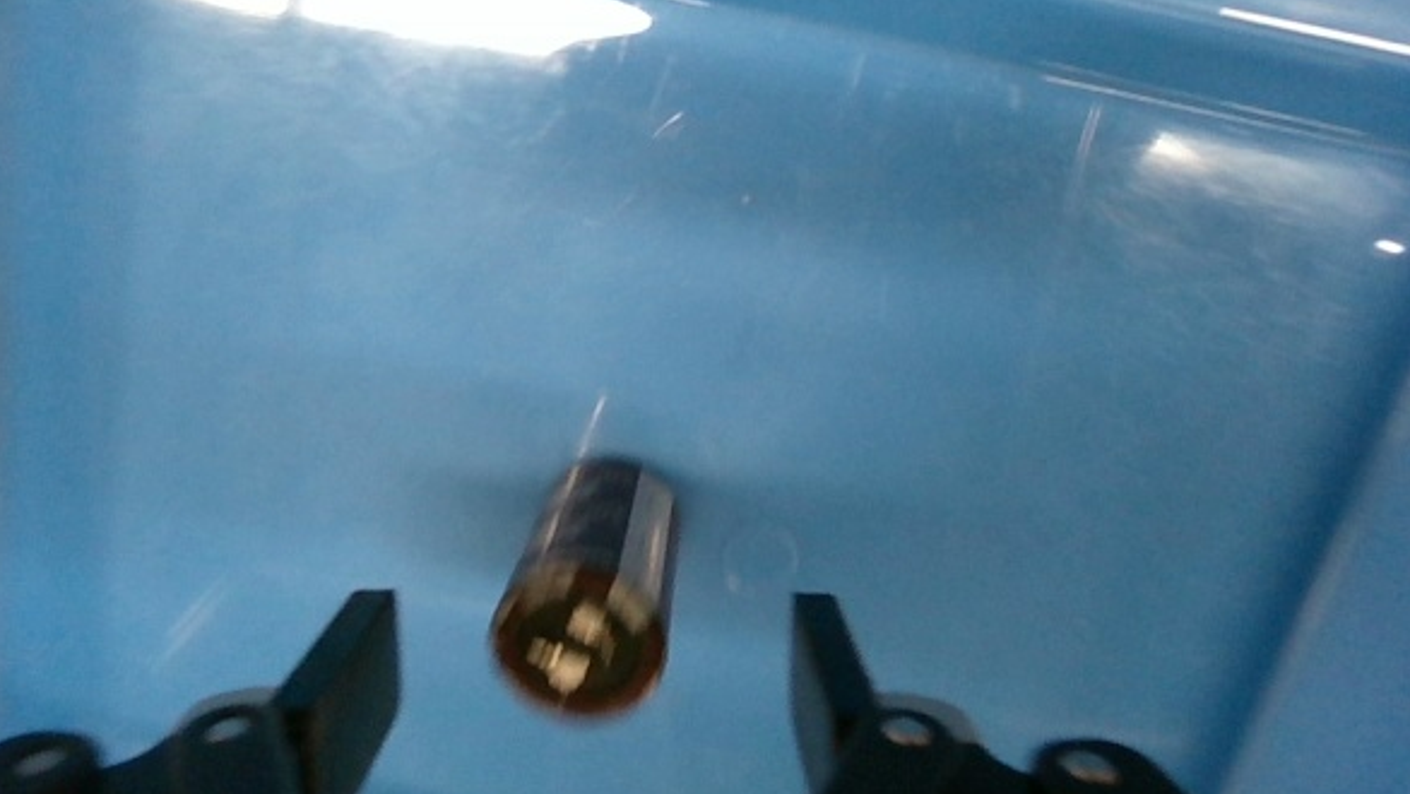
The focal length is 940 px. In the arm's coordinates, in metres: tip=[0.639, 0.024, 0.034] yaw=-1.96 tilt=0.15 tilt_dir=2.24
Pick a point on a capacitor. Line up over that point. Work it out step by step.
Capacitor: at (583, 588)
Spot straight below the gripper: (591, 666)
Gap right in the picture ≈ 0.000 m
Gap up in the picture ≈ 0.021 m
Picture right, in the arm's axes = (cos(yaw), sin(yaw)) = (cos(-1.96), sin(-1.96)) = (-0.379, -0.925)
Picture up, in the arm's axes = (-sin(yaw), cos(yaw)) = (0.925, -0.379)
Move = gap right · picture right + gap up · picture up = 0.000 · (-0.379, -0.925) + 0.021 · (0.925, -0.379) = (0.019, -0.008) m
New position = tip + move = (0.639, 0.024) + (0.019, -0.008) = (0.658, 0.016) m
Distance to move = √(0.019² + (-0.008)²) = 0.021 m
Lined up already (within 0.02 m)? 0.021 ≥ 0.02, so no
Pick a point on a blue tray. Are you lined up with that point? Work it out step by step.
Blue tray: at (956, 208)
Spot straight below the gripper: (591, 666)
Gap right in the picture ≈ 0.067 m
Gap up in the picture ≈ 0.076 m
Picture right, in the arm's axes = (cos(yaw), sin(yaw)) = (cos(-1.96), sin(-1.96)) = (-0.379, -0.925)
Picture up, in the arm's axes = (-sin(yaw), cos(yaw)) = (0.925, -0.379)
Move = gap right · picture right + gap up · picture up = 0.067 · (-0.379, -0.925) + 0.076 · (0.925, -0.379) = (0.045, -0.091) m
New position = tip + move = (0.639, 0.024) + (0.045, -0.091) = (0.684, -0.067) m
Distance to move = √(0.045² + (-0.091)²) = 0.102 m
Lined up (within 0.02 m)? 0.102 ≥ 0.02, so no
